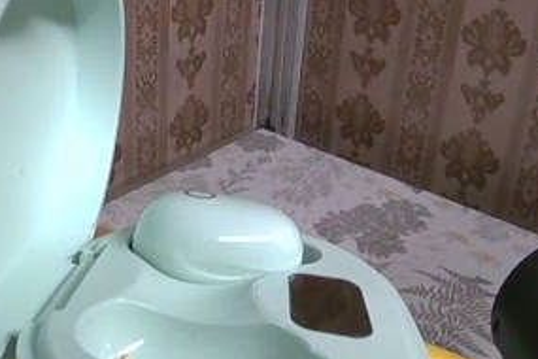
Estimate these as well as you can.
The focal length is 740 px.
1. To keep the lid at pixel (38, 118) in view, which half of the photo should you cover, the right or left?
right
2. To pass between the pale earbud at pixel (201, 239) and the lid without going around either, which side of the pale earbud at pixel (201, 239) should the fingers skim past, left or right?
left
